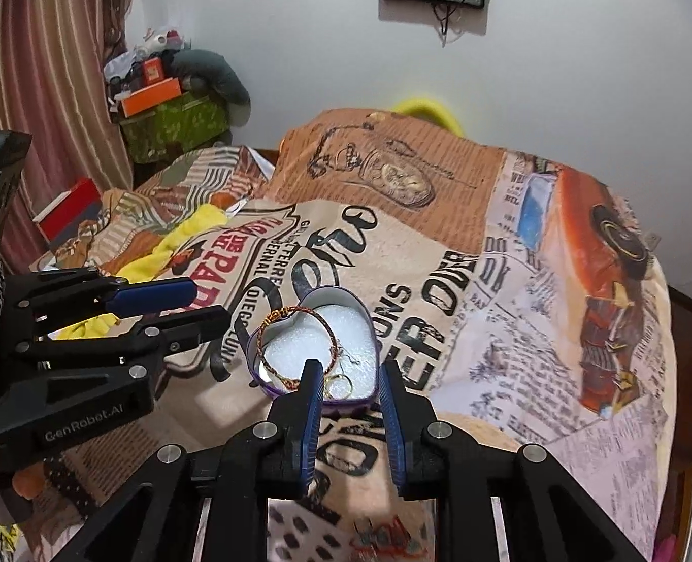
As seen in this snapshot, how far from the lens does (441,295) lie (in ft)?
0.926

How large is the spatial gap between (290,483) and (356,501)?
0.120m

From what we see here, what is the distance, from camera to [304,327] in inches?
9.93

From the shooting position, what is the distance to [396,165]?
1.670 ft

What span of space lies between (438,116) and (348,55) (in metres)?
0.460

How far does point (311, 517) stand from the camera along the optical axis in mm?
142

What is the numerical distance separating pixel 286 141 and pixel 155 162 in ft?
3.978

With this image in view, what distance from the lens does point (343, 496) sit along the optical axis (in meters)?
0.153

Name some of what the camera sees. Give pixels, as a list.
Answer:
- bracelet [274,319]
- hoops [339,385]

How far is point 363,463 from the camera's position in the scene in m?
0.170

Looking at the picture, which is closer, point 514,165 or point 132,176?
point 514,165

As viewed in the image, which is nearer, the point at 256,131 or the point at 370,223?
the point at 370,223

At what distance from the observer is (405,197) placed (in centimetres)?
46.6

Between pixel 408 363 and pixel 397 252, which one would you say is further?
pixel 397 252

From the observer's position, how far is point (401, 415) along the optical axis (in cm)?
8.4

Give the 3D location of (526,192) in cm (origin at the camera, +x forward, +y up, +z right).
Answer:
(52.4, 17.6, 35.3)

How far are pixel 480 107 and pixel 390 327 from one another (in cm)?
116.5

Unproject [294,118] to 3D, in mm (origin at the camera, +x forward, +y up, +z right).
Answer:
(1394, 810, -255)
